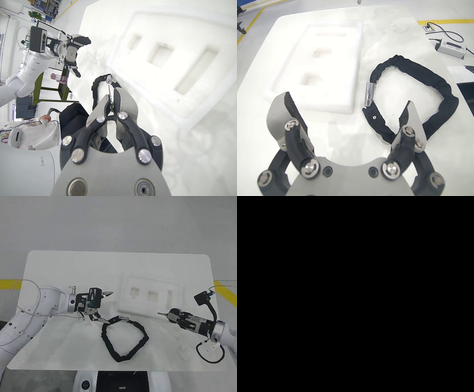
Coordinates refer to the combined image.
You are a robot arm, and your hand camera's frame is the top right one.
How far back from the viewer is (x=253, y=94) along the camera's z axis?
10.74 inches

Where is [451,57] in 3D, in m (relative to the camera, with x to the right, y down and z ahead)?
(0.982, -0.412, 1.066)

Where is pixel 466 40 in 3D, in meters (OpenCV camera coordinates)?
(1.316, -0.678, 1.186)

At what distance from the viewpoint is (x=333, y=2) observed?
1.859 meters

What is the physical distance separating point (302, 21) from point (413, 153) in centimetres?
57.6

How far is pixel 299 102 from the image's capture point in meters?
0.214

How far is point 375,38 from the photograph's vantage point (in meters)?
0.362

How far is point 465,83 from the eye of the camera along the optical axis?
51.7cm

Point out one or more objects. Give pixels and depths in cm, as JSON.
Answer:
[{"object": "cylinder", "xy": [370, 93], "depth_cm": 22.5}]

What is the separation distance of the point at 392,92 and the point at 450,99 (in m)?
0.119

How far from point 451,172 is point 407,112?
184 millimetres

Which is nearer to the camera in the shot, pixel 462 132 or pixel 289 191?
pixel 289 191

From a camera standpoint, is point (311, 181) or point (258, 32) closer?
point (311, 181)

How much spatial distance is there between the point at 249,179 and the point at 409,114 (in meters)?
0.302

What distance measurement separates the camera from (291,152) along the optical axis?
68 millimetres

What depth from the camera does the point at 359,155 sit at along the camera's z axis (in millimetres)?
199

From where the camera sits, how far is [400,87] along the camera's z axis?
26.4cm
